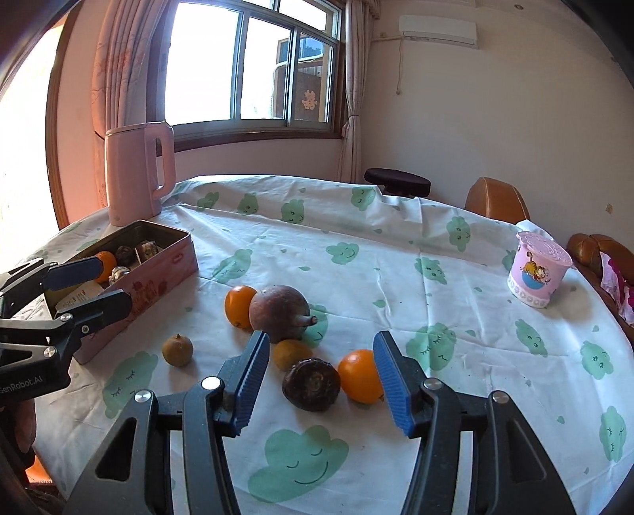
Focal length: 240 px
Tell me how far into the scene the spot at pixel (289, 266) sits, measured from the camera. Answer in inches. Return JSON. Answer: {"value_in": 11.6}
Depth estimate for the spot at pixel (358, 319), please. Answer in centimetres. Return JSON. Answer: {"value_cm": 22.6}
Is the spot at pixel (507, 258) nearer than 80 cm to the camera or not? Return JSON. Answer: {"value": true}
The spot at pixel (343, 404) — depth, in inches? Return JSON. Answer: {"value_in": 6.0}
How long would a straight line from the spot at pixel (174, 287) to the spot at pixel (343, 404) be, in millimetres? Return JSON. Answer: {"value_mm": 221}
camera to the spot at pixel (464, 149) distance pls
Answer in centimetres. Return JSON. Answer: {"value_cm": 178.2}
